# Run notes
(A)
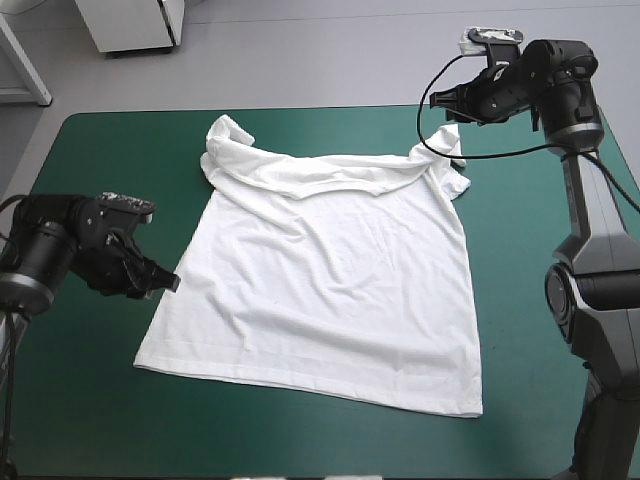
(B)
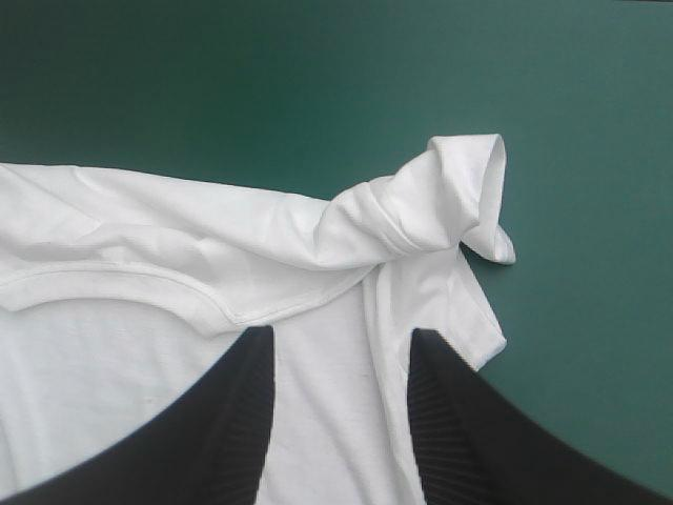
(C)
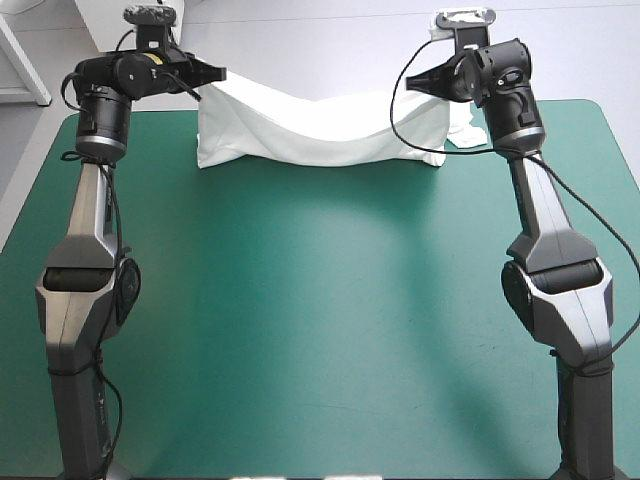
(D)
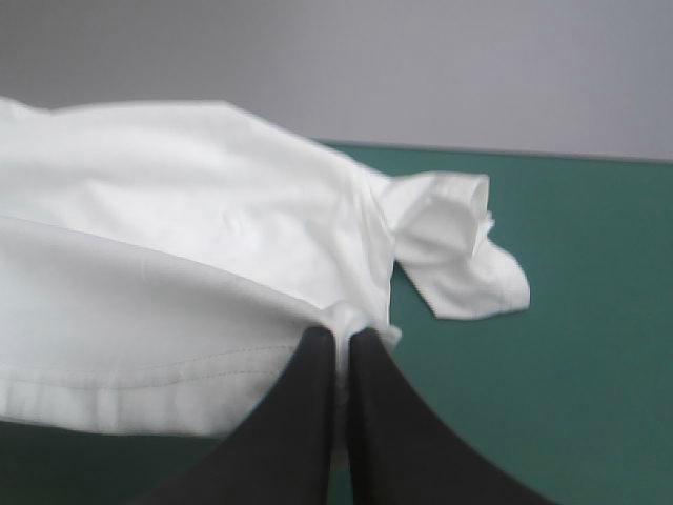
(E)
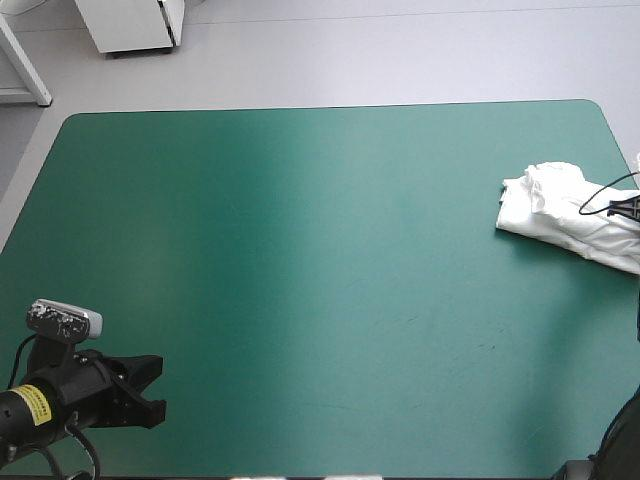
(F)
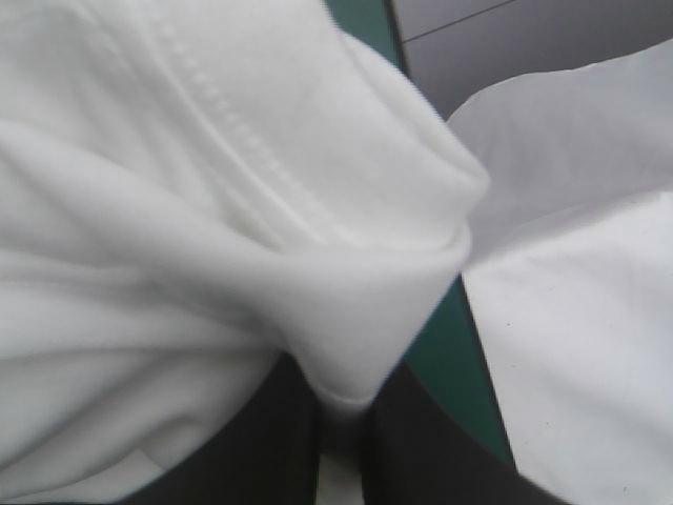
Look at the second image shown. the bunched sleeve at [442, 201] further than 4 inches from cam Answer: Yep
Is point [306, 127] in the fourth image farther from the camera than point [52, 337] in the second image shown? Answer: Yep
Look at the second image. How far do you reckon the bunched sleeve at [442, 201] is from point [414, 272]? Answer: 2.2 inches
